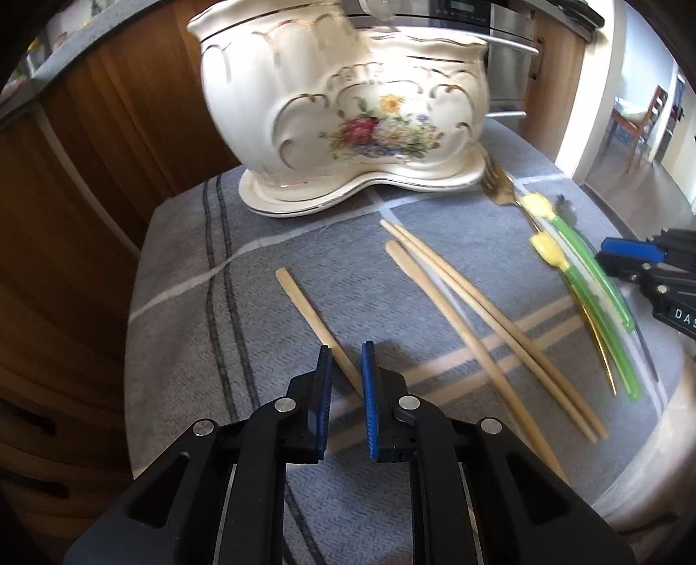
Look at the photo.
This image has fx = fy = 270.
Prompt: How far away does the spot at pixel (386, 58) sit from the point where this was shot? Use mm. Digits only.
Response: 97

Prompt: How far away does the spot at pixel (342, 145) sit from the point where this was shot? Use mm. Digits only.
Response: 134

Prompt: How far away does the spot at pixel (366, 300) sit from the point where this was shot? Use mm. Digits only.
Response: 145

